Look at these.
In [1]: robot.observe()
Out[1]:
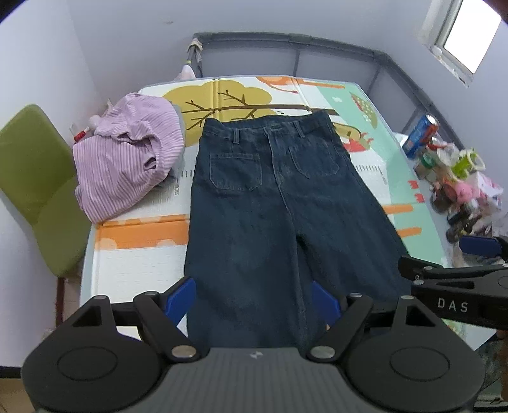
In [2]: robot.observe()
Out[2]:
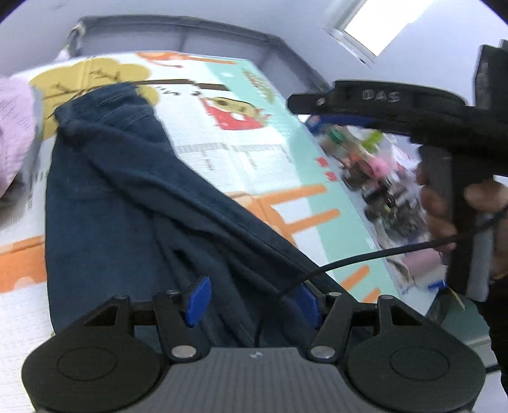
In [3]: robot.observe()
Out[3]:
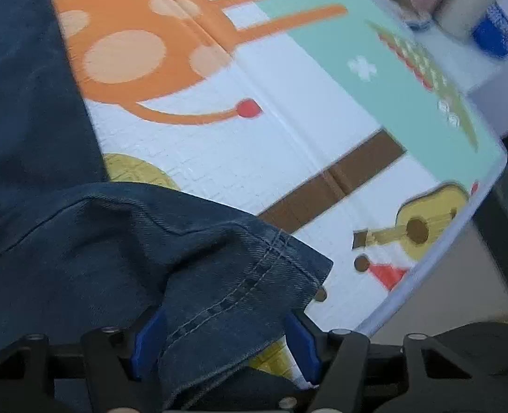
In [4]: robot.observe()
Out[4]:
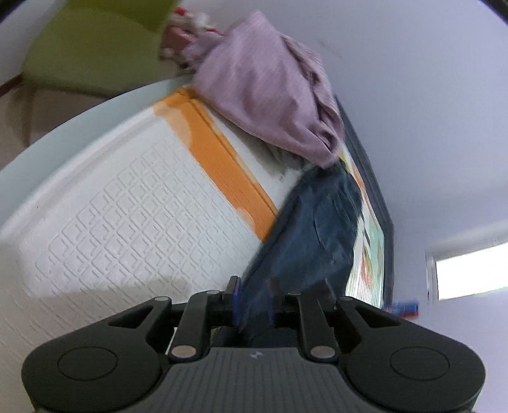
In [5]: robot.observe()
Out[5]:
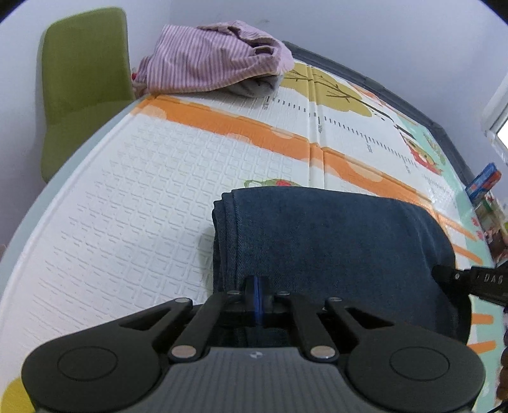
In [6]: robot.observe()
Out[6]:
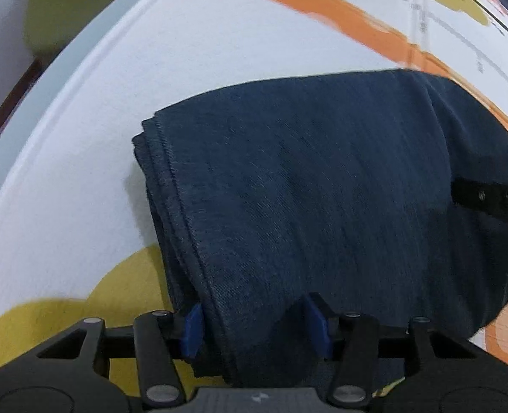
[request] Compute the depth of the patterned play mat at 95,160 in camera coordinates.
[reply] 207 mm.
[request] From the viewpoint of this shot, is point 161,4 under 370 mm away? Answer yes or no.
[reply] Yes.
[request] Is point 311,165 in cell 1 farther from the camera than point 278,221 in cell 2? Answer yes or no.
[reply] Yes.
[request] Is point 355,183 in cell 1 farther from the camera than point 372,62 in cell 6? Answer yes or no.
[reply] Yes.
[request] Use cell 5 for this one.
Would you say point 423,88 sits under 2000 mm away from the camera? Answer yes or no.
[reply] Yes.
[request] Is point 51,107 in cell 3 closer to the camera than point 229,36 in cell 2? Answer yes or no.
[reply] Yes.
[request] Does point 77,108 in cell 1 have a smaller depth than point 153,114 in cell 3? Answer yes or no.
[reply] No.
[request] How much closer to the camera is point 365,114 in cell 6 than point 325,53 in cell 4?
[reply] 1085 mm.
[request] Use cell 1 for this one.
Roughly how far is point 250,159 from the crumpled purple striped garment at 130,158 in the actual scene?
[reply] 272 mm.
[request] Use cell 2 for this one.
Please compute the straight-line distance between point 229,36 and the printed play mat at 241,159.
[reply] 1715 mm.
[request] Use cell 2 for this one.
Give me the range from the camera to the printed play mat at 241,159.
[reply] 484 mm.
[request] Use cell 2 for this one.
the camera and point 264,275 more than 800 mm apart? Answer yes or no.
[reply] No.
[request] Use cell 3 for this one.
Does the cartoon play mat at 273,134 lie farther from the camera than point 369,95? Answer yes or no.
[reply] No.
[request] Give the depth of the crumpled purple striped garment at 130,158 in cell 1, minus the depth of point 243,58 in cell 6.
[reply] 178 mm.
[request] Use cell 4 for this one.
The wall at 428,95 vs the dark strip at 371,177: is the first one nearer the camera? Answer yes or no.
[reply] Yes.
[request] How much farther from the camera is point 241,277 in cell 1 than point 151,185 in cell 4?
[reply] 227 mm.
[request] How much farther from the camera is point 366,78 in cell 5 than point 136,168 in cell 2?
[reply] 939 mm.
